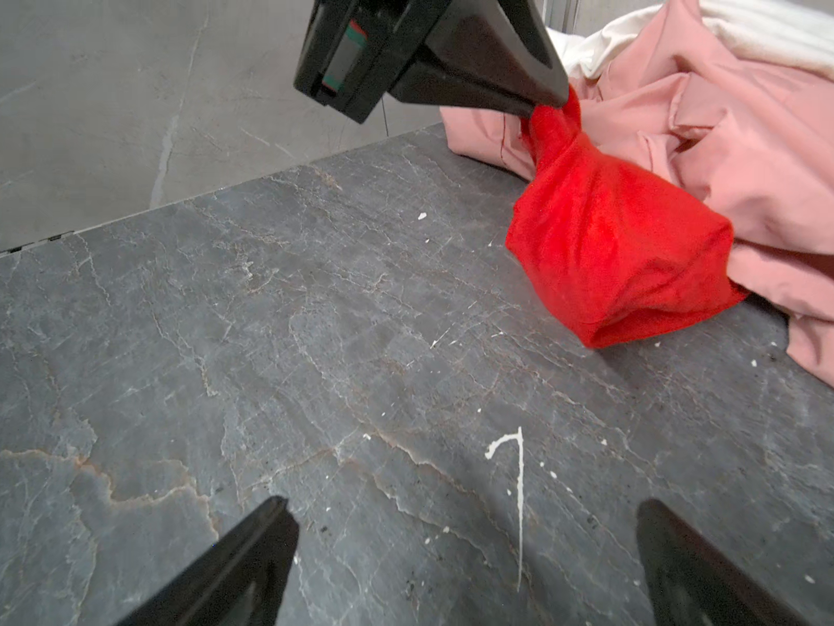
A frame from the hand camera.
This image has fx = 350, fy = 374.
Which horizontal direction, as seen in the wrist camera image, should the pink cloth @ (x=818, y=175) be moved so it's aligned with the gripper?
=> left
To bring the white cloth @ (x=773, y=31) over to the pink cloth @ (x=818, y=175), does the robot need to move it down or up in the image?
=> down
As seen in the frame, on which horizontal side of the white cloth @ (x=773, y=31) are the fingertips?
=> left
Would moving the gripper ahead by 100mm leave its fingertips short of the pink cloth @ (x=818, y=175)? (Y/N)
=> Y
